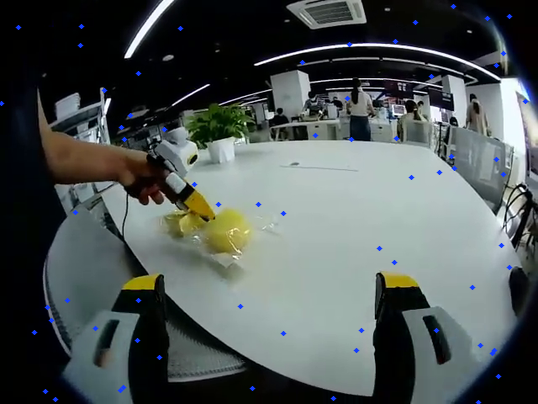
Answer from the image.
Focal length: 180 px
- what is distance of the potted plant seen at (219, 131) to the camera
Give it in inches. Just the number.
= 33.2
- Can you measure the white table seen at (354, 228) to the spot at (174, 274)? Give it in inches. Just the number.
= 12.3
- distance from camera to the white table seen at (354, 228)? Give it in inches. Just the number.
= 11.3
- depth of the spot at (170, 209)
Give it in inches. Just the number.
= 19.2
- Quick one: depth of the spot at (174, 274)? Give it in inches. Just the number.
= 9.4
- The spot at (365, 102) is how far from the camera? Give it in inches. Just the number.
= 82.7
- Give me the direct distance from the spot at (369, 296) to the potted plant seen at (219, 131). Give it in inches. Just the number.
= 35.7
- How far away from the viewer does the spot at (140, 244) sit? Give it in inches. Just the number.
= 12.6
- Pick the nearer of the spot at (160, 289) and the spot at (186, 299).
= spot at (160, 289)
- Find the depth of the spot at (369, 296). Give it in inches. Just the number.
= 6.4
